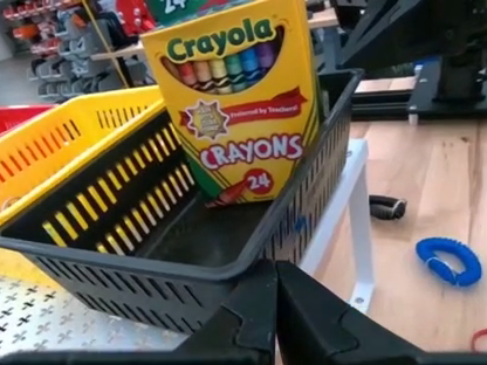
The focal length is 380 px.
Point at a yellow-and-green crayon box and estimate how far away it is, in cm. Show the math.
Location: (233, 69)
Endpoints: (175, 126), (317, 83)
Size in the image = sqrt((317 - 175)**2 + (126 - 83)**2) = 148 px
True size ~ 7.3 cm
Distance = focal length * true size / size in the image = 380 * 7.3 / 148 = 18.7 cm
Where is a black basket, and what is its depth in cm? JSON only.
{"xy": [127, 211], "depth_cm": 20.0}
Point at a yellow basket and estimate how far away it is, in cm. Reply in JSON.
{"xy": [46, 153], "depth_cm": 27.5}
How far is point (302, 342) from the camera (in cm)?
7.4
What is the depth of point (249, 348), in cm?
6.0
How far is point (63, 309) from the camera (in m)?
0.185
